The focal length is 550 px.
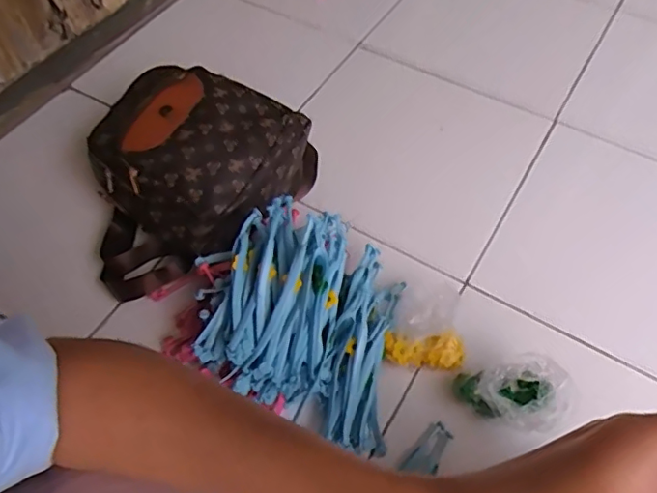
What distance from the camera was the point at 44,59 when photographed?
93.3 centimetres

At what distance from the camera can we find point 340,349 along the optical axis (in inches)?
26.31

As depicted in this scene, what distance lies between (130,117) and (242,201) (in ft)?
0.677

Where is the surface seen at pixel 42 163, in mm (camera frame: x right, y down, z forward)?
(-450, -130, 844)

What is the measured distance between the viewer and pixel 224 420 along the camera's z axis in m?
0.224

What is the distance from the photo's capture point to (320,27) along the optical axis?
3.724ft

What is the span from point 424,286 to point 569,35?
786 mm

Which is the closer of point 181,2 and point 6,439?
point 6,439

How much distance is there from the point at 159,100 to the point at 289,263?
0.304 metres

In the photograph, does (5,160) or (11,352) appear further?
(5,160)

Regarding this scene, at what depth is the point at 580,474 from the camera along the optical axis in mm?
175

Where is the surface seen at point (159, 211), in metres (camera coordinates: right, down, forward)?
(-0.226, -0.047, 0.724)

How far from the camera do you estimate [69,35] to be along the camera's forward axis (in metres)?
0.952

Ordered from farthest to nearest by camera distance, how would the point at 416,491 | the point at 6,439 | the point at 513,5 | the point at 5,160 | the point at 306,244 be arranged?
the point at 513,5
the point at 5,160
the point at 306,244
the point at 6,439
the point at 416,491

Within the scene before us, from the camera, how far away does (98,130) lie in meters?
0.780

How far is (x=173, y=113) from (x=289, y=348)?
355 millimetres

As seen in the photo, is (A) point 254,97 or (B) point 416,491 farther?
(A) point 254,97

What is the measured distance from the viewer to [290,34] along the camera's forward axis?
3.702ft

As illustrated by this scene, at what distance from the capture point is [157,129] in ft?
2.391

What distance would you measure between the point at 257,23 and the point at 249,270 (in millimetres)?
647

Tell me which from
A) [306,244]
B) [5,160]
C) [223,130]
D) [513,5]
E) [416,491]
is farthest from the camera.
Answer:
[513,5]

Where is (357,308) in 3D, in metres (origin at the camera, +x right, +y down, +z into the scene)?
(0.034, 0.078, 0.688)

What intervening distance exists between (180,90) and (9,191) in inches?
12.49
